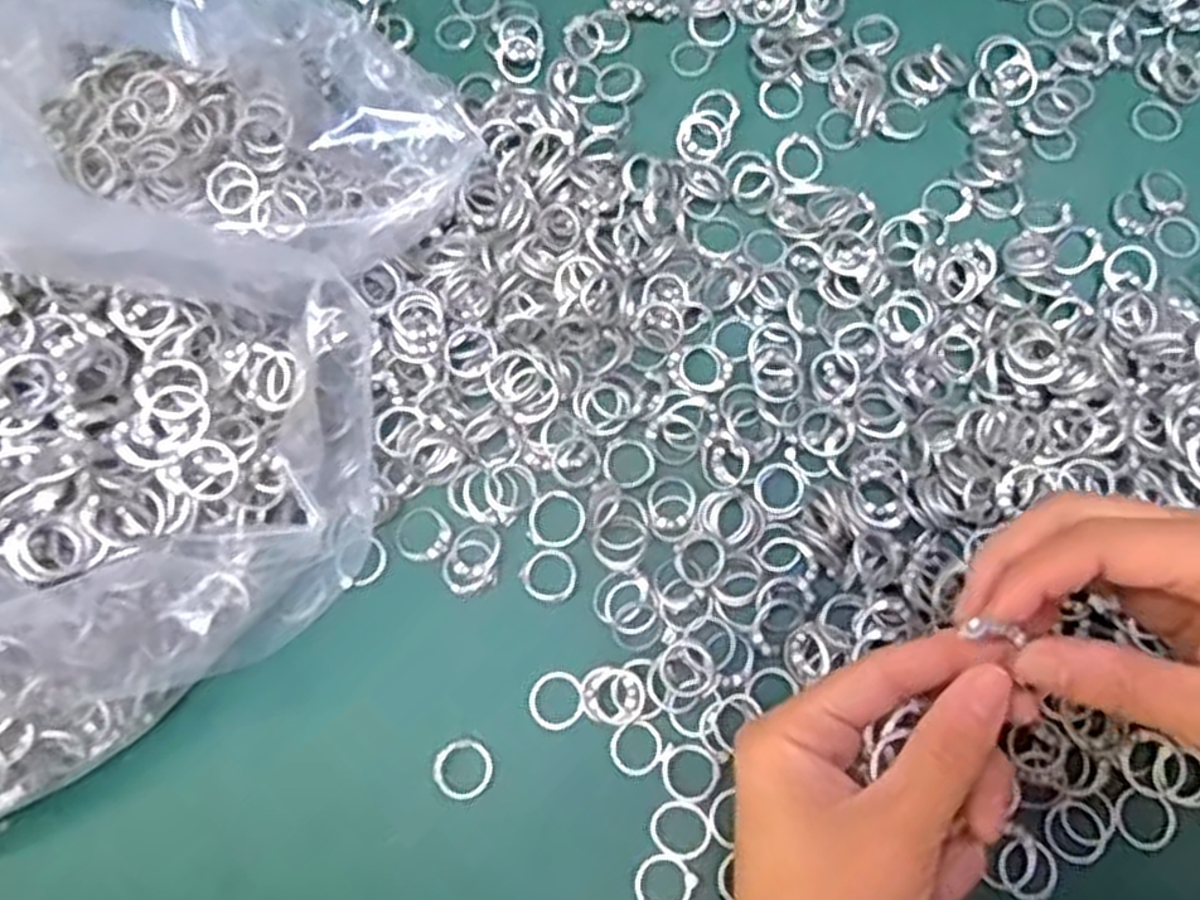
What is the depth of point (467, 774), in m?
0.365
